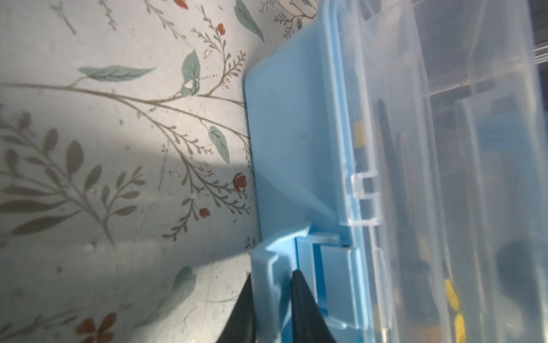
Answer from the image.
the light-blue latch at (275, 261) distance from lens - 76 mm
the surface at (221, 76)–the surface at (186, 250) distance - 101 mm
viewer distance to the surface at (221, 76) - 127 mm
camera distance the surface at (276, 69) minus the surface at (137, 311) - 30 mm
the surface at (156, 53) depth (from camera) - 98 mm
